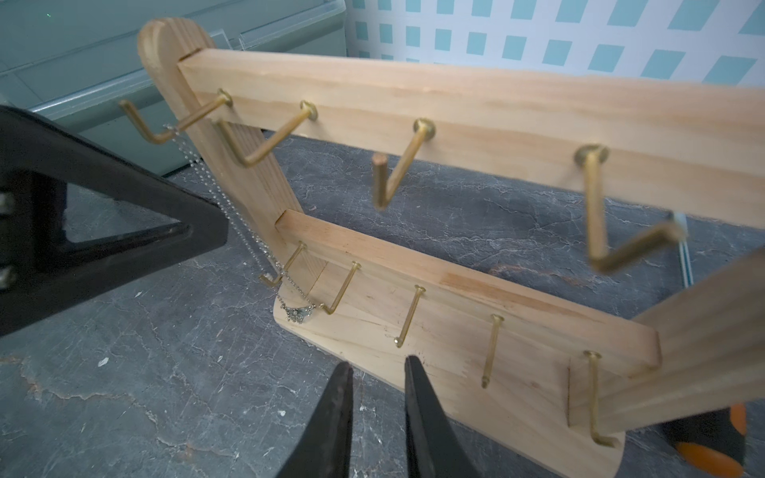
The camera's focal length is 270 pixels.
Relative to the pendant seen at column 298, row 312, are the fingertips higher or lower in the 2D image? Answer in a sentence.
The fingertips are lower in the 2D image.
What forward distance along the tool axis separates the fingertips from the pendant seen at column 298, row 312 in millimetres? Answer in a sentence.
To be level with the pendant seen at column 298, row 312, the gripper must still advance 106 mm.
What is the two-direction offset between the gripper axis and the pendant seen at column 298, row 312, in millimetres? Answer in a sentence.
To center the pendant seen at column 298, row 312 on the tool axis, the gripper moves 65 mm left and 66 mm down.
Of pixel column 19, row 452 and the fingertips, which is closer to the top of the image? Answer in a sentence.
The fingertips are nearer the top of the image than pixel column 19, row 452.
